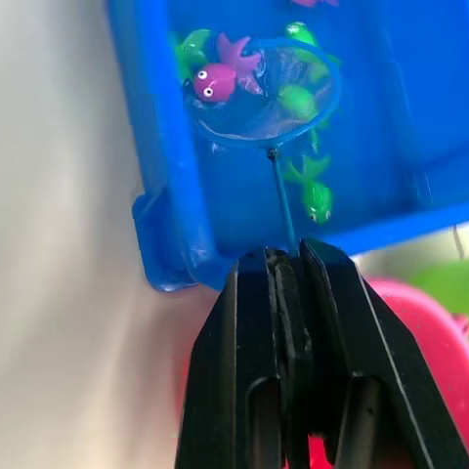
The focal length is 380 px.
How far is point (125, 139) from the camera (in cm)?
19.8
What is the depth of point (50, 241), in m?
0.182
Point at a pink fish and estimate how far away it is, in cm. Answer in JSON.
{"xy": [215, 82], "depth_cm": 19.8}
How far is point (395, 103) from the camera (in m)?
0.256
